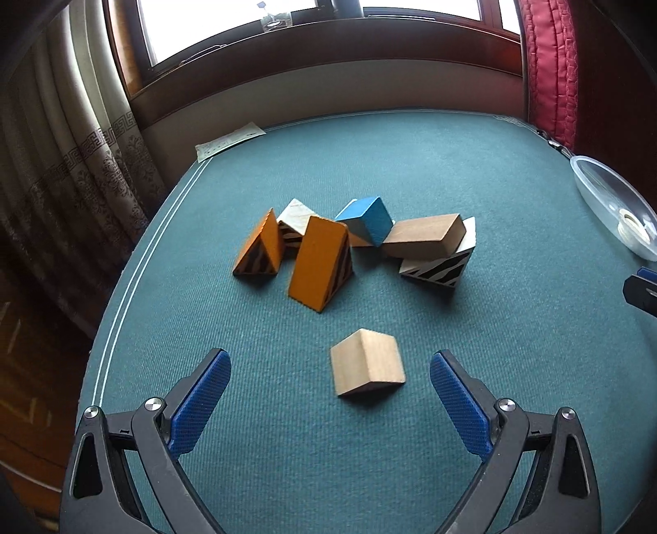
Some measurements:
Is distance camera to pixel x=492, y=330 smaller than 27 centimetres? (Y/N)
Y
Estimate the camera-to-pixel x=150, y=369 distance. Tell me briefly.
The camera is separated from pixel x=150, y=369 by 15.3 centimetres.
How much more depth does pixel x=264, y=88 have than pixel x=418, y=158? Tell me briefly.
Compared with pixel x=418, y=158, pixel x=264, y=88 is farther from the lens by 15.9 centimetres.
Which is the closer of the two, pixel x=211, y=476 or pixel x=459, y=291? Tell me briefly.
Pixel x=211, y=476 and pixel x=459, y=291 differ in depth, and the closer of them is pixel x=211, y=476.
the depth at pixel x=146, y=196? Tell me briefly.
The range from the camera to pixel x=146, y=196 is 55.0 centimetres.
